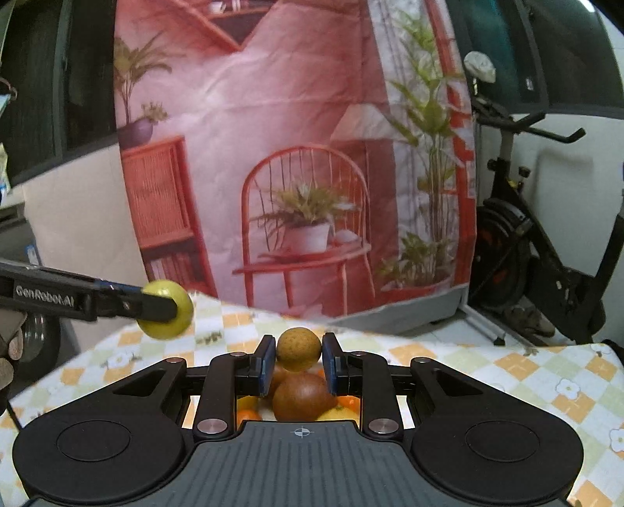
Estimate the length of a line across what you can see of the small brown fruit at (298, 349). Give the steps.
Actual size ≈ 2.2 cm
Opposite edges: (298, 371), (299, 327)
Size in the image = √((299 − 298)² + (371 − 327)²) = 44 px
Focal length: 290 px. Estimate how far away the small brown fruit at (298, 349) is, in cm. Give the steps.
Depth = focal length × actual size ÷ size in the image = 290 × 2.2 ÷ 44 = 14.5 cm
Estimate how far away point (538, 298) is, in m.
0.891
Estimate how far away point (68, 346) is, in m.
1.090
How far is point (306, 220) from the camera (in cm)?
90.5
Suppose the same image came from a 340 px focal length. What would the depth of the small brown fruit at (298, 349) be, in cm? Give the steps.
Depth = focal length × actual size ÷ size in the image = 340 × 2.2 ÷ 44 = 17.0 cm
